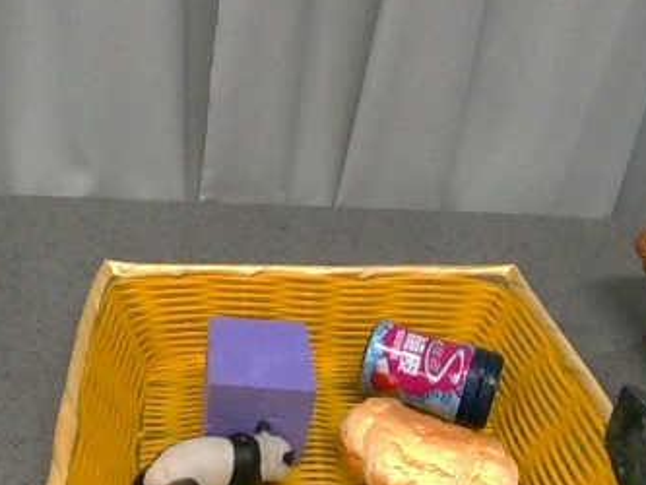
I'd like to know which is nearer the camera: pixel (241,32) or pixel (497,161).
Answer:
pixel (241,32)
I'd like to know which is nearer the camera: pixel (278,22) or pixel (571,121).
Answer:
pixel (278,22)
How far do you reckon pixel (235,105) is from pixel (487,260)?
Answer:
9.9 inches
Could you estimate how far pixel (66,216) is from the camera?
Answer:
25.8 inches
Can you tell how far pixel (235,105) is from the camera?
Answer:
25.7 inches
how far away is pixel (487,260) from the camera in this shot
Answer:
26.9 inches
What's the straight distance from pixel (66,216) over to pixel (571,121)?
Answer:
17.7 inches
